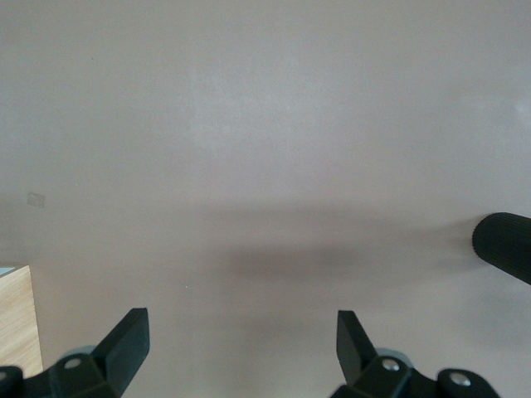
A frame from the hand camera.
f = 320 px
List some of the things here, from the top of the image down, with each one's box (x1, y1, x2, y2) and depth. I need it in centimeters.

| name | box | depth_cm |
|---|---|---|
| black cylinder | [472, 212, 531, 284] | 50.6 |
| light wooden box | [0, 263, 42, 378] | 55.5 |

